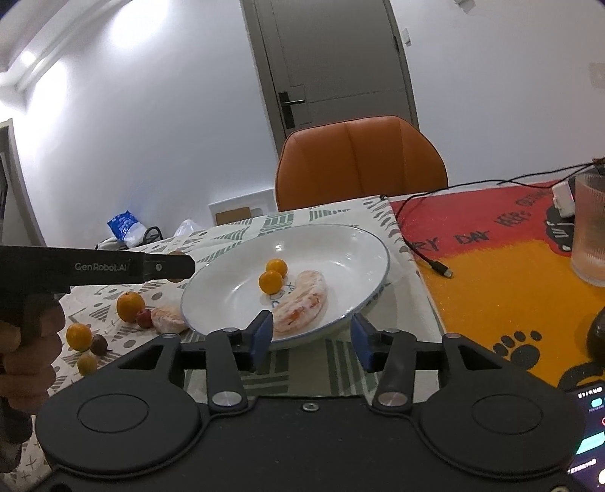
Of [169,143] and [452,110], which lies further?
[169,143]

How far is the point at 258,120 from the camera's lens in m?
1.577

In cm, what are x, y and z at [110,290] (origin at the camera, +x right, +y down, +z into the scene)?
(-35.3, 7.0, 40.1)

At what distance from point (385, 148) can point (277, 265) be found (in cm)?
59.9

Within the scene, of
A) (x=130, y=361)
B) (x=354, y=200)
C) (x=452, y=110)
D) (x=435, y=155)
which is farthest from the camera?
(x=452, y=110)

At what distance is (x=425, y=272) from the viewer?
282mm

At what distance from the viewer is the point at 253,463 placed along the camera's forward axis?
3.8 centimetres

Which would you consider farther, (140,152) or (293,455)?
(140,152)

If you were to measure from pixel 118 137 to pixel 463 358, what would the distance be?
7.513ft

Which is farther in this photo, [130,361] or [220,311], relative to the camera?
[220,311]

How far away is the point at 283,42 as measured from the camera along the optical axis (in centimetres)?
135.4

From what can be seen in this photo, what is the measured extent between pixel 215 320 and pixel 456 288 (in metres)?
0.236

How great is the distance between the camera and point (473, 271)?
264 millimetres

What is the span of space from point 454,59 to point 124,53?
2.100m

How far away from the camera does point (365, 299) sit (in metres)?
0.201

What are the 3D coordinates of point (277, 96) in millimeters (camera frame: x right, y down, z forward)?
(-200, -918, 1510)

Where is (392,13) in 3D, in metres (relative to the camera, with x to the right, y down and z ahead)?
(0.499, -1.449, 1.223)

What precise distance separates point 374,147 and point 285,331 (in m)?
0.679

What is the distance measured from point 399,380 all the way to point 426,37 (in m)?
1.505

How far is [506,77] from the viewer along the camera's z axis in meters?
0.590

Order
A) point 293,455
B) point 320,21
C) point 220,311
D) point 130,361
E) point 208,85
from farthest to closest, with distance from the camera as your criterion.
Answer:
point 208,85 > point 320,21 > point 220,311 > point 130,361 > point 293,455

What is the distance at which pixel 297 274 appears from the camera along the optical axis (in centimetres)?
32.0

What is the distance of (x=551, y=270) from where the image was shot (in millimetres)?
223
